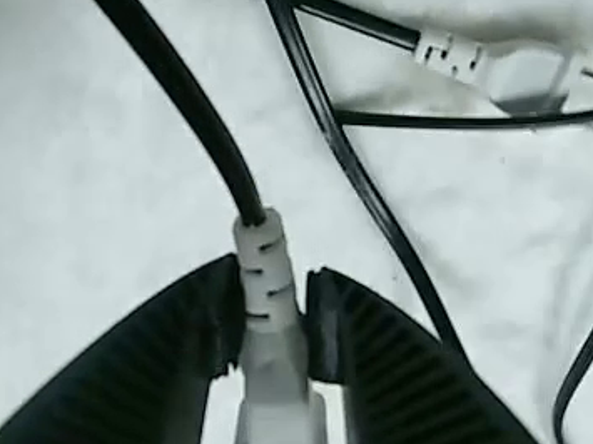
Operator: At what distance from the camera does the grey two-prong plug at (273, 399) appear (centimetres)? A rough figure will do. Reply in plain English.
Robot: 13 centimetres.
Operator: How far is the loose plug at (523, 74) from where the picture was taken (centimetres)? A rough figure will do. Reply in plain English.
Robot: 18 centimetres.
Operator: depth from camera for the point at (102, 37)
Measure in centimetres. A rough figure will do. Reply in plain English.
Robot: Estimated at 18 centimetres.
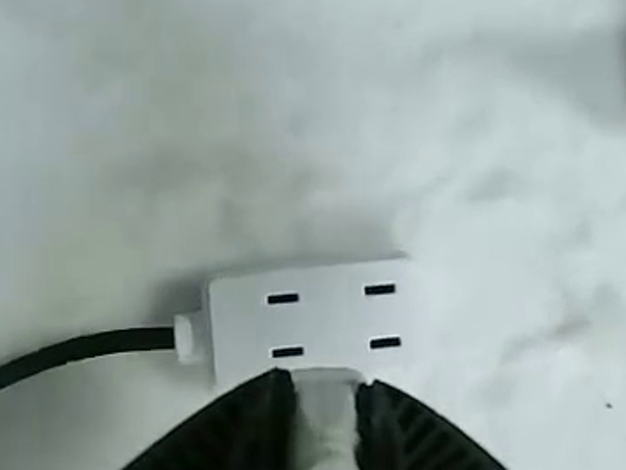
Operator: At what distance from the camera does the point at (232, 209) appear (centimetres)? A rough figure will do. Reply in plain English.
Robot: 20 centimetres.
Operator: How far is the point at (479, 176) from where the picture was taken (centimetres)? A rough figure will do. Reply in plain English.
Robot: 21 centimetres.
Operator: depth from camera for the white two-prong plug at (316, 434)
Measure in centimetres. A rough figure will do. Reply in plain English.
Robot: Estimated at 13 centimetres.
